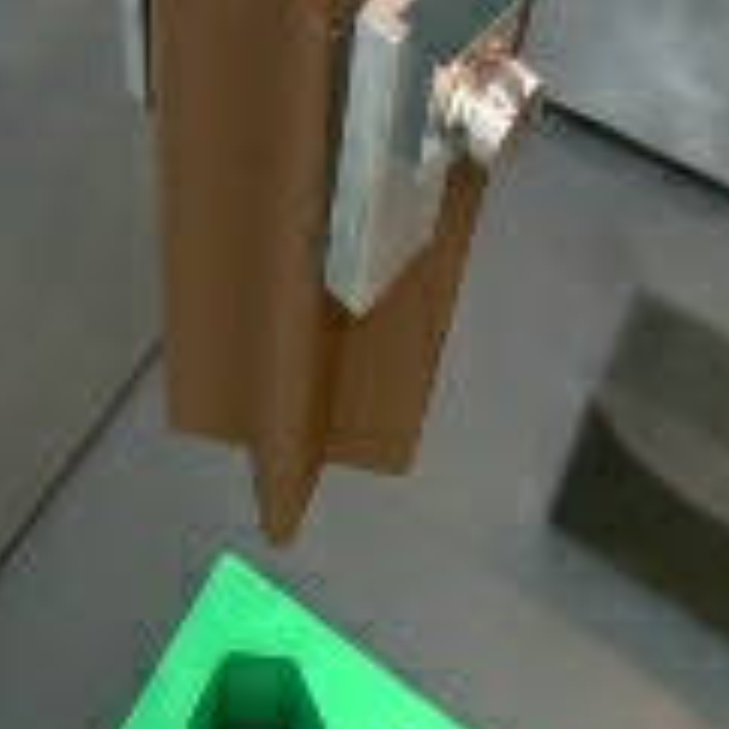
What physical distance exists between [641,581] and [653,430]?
0.219 feet

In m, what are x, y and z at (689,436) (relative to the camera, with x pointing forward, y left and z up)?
(0.514, -0.164, -0.027)

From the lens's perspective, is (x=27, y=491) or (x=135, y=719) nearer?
(x=135, y=719)

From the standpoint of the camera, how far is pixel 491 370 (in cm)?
53.2

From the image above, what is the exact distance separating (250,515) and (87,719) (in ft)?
0.360

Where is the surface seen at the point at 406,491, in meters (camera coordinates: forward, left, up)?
(0.487, -0.020, -0.048)

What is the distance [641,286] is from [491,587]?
0.609ft

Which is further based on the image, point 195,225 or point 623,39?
point 623,39

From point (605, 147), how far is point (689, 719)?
29.1cm

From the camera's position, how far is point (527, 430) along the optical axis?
0.515 metres

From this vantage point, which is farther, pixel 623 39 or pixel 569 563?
pixel 623 39

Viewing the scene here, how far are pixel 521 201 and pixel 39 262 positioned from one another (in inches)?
11.72

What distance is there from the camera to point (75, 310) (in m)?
0.470

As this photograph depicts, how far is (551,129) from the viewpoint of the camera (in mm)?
638

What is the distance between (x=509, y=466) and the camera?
1.645 ft

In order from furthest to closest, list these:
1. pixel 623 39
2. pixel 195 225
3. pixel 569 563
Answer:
pixel 623 39, pixel 569 563, pixel 195 225

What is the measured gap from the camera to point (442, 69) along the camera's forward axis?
10.9cm

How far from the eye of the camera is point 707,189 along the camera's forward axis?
2.041 ft

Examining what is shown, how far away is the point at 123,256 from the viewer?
0.493m

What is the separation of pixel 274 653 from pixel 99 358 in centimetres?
16.7

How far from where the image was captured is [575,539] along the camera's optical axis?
0.484 meters

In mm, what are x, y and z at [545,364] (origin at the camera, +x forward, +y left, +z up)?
(538, -96, 0)

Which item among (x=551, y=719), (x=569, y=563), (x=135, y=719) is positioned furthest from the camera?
(x=569, y=563)
